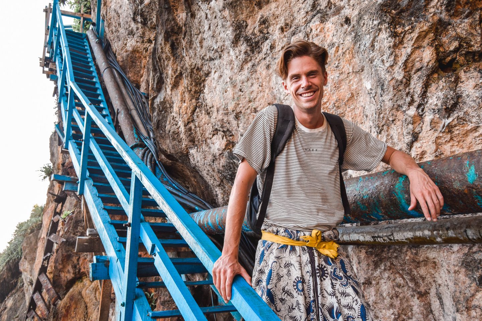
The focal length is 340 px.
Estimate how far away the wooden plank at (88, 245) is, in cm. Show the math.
Endpoints: (75, 250), (105, 250)
Actual span ≈ 37.5 cm
Span in pixels = 105 − 75 = 30 px
Depth = focal length × actual span ÷ span in pixels = 340 × 37.5 ÷ 30 = 425.0 cm
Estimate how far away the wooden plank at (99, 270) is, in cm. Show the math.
Endpoints: (89, 271), (108, 271)
Actual span ≈ 18.6 cm
Span in pixels = 108 − 89 = 19 px
Depth = focal length × actual span ÷ span in pixels = 340 × 18.6 ÷ 19 = 332.8 cm
